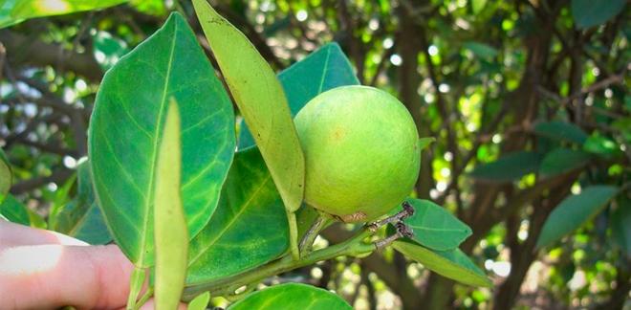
distance from camera to the unripe lemon seen at <358, 152> in cm?
33.9 centimetres
What's the depth to the fruit stem seen at <394, 217> in cm?
36.6 centimetres
Can you tell how far the point at <111, 185> is from the camera in cm?
34.9 centimetres
Is the thin stem seen at <285, 265> nearer the camera than the point at <167, 222> is?
no
The point at <108, 180> — depth in cm?
34.8 centimetres
I'm wondering how far the fruit stem seen at <394, 217> is from the thin stem seen at <285, 265>. (Unit: cm)
3.8 centimetres
What's the range from the camera to the point at <281, 258> in cm?
37.2 centimetres
